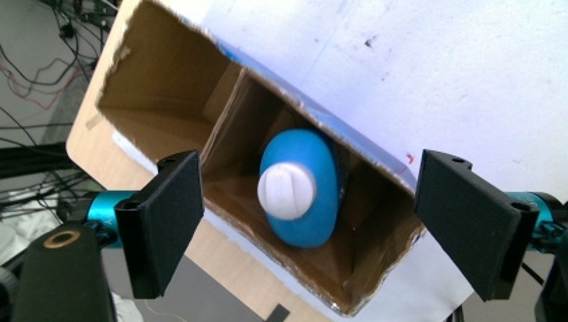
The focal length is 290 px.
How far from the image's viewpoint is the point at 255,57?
1.178 feet

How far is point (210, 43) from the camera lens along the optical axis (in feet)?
1.01

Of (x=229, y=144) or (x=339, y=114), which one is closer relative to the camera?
(x=229, y=144)

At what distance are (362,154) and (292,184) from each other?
0.05m

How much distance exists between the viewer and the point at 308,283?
20.5 centimetres

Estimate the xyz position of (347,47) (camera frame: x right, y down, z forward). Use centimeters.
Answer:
(7.2, -12.8, 32.8)

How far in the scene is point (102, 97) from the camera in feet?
0.75

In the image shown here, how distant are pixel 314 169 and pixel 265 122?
0.16 meters

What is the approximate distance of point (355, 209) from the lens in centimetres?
35.0

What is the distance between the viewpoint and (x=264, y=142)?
0.36 metres

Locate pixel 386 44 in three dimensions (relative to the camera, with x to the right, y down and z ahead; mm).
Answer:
(112, -127, 317)

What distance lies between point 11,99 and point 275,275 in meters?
1.75

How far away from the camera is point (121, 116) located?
24.4cm

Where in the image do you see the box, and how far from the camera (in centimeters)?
(166, 54), 26.4 centimeters

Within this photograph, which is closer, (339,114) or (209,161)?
(209,161)

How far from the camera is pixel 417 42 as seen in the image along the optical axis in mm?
308

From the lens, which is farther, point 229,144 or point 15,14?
point 15,14

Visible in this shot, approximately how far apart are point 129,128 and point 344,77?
9.04 inches

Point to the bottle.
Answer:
(303, 215)
